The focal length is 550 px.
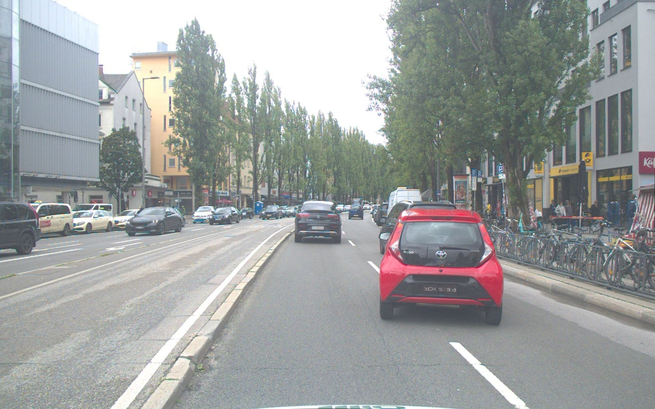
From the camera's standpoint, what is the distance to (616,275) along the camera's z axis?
988 centimetres

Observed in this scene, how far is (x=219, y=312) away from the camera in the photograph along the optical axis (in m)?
7.31

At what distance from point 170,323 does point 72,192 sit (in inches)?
2284

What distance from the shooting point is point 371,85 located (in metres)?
30.2

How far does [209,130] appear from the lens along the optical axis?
242 feet

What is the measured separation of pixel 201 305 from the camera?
25.4 ft

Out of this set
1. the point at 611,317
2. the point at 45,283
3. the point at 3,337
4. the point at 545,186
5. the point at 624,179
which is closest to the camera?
the point at 3,337

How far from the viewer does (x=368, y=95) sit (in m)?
30.8

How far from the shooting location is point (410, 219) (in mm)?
7329

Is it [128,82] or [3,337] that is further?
[128,82]

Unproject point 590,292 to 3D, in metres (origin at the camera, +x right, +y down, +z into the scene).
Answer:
(4.34, 1.47, 9.30)

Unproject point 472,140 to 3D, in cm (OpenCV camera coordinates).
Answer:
(750, -313, 2958)

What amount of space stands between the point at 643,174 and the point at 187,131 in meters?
56.1

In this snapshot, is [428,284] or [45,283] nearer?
[428,284]

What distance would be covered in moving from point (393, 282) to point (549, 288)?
5007mm

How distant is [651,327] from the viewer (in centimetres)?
739

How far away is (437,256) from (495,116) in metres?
21.2

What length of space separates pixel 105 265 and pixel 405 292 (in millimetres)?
8611

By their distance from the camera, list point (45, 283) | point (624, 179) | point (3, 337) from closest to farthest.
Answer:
point (3, 337) < point (45, 283) < point (624, 179)

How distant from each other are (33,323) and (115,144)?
65.0 m

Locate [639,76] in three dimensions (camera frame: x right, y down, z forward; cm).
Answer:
(1752, -681, 3151)

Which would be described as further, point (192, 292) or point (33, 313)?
point (192, 292)

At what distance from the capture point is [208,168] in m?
73.2
